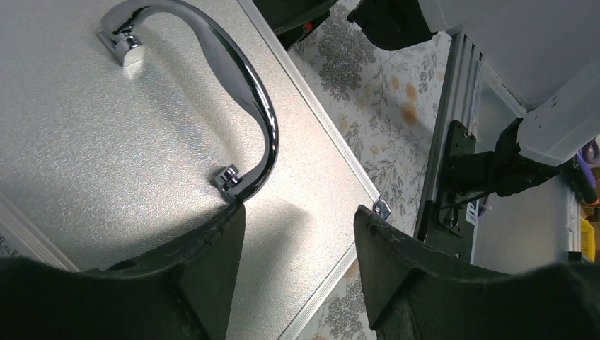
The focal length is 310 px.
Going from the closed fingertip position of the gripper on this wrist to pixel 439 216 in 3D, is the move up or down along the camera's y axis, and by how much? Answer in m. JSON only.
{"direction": "down", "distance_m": 0.049}

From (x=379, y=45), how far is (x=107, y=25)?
0.267m

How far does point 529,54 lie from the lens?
0.630m

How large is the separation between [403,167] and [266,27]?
346 mm

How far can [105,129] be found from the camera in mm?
131

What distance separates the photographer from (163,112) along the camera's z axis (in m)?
0.145

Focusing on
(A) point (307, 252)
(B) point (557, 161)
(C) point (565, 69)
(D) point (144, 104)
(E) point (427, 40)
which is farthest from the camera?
(C) point (565, 69)

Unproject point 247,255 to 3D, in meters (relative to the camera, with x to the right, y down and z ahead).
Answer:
(-0.028, 0.043, 0.159)

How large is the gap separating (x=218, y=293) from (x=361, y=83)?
15.82 inches

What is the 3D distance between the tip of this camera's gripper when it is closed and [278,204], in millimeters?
24

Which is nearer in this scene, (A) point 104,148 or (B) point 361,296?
(A) point 104,148

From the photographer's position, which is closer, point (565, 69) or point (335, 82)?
point (335, 82)

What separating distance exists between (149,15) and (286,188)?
10.7cm

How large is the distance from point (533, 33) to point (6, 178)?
79.0 cm

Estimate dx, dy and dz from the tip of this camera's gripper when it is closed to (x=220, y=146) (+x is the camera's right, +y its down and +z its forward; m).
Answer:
(-0.040, -0.033, 0.008)

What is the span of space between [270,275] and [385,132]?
0.347 metres

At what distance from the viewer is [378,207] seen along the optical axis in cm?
20.3

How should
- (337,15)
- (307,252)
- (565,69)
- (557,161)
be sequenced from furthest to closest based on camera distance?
1. (565,69)
2. (337,15)
3. (557,161)
4. (307,252)

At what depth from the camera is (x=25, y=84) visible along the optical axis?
118mm

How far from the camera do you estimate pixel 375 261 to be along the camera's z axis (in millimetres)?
103

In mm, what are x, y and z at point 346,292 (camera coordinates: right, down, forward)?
(56, 147, 376)

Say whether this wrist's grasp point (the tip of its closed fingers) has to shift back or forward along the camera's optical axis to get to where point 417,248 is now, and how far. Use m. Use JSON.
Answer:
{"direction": "back", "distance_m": 0.058}

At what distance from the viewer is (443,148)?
0.525 meters

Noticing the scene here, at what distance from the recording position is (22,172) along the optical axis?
0.373 feet

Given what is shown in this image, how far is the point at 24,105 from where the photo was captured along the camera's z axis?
117 millimetres

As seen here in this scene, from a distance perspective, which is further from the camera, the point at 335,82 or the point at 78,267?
the point at 335,82

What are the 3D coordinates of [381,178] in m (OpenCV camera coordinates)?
(0.114, 0.007, 0.438)
